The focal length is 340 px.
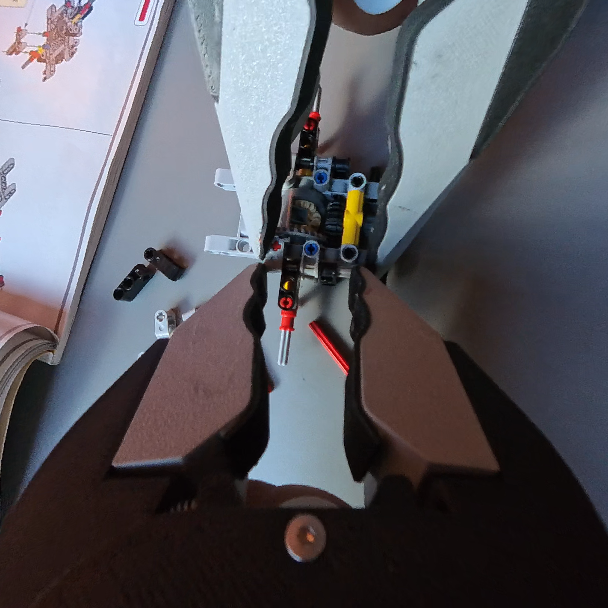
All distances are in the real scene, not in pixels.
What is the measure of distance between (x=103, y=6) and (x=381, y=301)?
272 millimetres

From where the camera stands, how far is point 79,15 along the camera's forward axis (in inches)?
8.92

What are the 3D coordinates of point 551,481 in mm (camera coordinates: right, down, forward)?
(44, 31, 61)

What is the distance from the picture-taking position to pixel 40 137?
0.222 meters

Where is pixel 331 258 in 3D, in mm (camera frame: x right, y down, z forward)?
(13, -21, 153)

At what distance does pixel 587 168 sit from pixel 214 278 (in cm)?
18.1

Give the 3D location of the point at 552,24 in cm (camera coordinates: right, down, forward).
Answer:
(5.9, -6.7, 7.9)

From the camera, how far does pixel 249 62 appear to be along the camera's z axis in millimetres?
97

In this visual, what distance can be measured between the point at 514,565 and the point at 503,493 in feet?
0.044

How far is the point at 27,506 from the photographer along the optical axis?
2.32 inches

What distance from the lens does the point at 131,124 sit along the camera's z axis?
0.682ft

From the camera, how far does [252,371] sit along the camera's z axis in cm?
8.3

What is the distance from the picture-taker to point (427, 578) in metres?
0.046

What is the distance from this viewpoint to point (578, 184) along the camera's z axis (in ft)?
0.480

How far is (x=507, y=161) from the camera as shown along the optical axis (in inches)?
6.08

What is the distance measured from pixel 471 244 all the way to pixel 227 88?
11.9 cm

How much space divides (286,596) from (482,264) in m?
0.147
